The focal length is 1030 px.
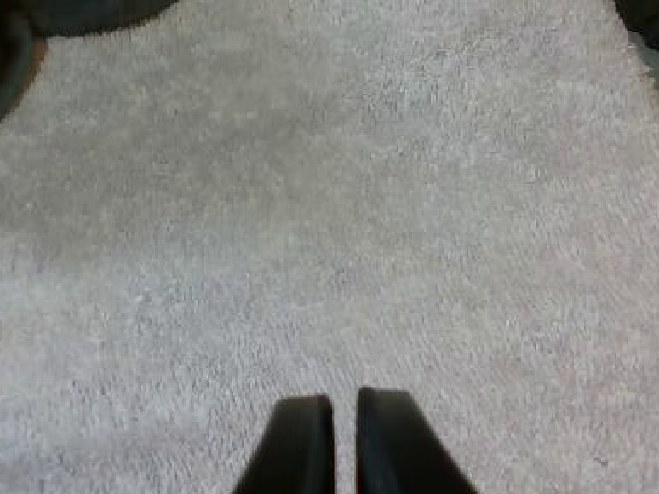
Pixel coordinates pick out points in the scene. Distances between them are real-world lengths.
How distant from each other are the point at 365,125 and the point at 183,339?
10.4cm

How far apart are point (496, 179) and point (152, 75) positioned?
5.51 inches

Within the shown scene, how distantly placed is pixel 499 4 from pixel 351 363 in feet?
0.523

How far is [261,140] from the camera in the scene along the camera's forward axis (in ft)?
1.239

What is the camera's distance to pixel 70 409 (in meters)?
0.321

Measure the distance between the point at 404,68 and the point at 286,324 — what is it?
113mm

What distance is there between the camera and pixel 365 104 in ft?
1.250

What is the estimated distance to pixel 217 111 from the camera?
38.7cm

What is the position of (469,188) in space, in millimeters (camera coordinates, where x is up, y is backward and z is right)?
(20, -357, 48)

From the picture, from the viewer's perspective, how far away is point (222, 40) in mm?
406

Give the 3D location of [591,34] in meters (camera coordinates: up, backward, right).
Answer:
(0.079, -0.387, 0.097)

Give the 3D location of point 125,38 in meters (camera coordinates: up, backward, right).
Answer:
(0.084, -0.413, -0.082)

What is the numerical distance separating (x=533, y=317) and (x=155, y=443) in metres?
0.124

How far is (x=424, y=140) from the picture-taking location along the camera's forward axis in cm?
37.0

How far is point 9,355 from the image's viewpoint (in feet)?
1.096

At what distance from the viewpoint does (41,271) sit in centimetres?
35.4

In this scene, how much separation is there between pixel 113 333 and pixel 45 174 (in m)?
0.075

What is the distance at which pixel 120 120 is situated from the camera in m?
0.390
